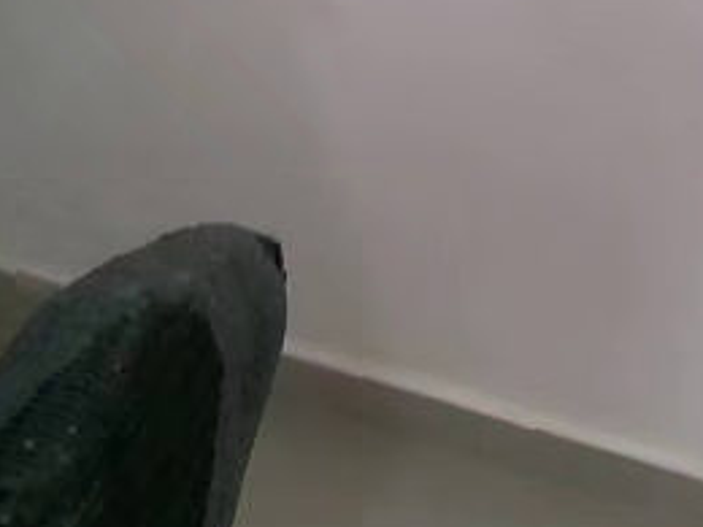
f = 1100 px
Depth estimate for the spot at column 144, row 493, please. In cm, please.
7.9 centimetres

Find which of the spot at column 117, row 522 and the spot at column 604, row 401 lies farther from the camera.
The spot at column 604, row 401

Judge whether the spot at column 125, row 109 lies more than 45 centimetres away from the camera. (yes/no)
Yes

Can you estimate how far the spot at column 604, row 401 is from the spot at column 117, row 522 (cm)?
87.7 centimetres

